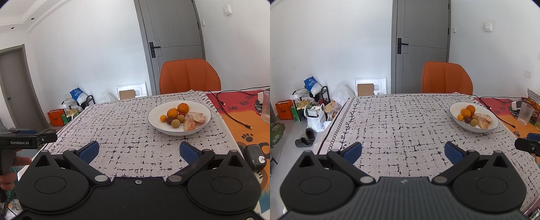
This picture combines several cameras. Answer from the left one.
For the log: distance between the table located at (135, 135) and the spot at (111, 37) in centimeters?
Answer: 177.1 cm
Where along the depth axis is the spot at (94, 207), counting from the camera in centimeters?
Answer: 3.7 cm
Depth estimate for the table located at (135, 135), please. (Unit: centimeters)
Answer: 39.5 cm
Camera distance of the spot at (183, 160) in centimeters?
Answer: 26.5 cm
